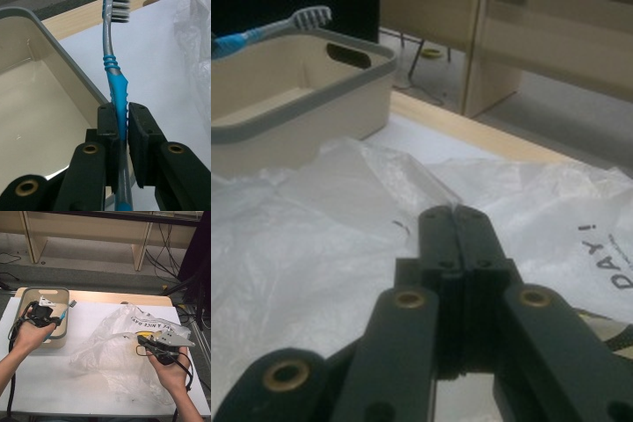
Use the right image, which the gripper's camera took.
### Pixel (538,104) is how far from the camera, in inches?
88.1 in

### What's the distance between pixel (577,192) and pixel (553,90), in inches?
91.6 in

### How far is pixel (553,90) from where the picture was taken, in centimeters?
241.4 cm

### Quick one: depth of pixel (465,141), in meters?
0.515 m

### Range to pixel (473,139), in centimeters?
52.1 cm

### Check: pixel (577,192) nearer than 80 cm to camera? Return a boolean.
True

